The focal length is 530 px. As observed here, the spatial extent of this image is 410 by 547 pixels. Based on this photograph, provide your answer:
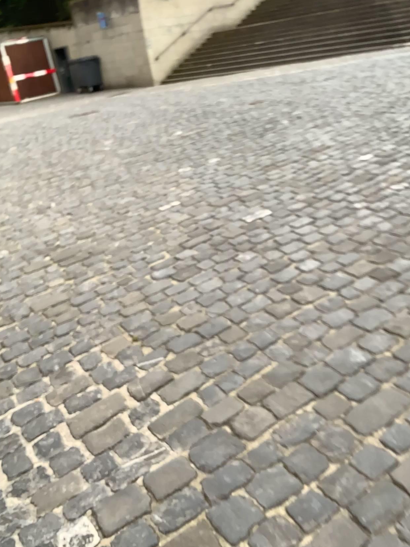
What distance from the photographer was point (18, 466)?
6.72ft

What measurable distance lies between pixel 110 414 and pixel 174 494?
549mm

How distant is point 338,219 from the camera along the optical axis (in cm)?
353

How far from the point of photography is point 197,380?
228 centimetres

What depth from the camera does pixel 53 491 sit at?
1.90 metres

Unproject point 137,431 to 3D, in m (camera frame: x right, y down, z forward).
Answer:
(-0.26, 0.61, 2.07)

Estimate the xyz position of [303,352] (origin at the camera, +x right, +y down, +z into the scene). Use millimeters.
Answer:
(426, 343, 2304)

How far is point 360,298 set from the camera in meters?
2.59

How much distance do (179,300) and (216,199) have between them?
169 centimetres

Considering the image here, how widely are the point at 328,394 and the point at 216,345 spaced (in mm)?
625

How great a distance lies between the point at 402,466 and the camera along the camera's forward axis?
5.48ft

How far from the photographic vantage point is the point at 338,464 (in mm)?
1731

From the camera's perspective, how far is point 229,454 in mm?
1863

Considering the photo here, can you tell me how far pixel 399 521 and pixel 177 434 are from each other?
83 centimetres

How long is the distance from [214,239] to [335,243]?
0.84 meters

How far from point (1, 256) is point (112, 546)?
2.92m

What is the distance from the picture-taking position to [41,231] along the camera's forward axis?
14.9 ft

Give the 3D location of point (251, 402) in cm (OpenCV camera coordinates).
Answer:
(18, 50, 209)
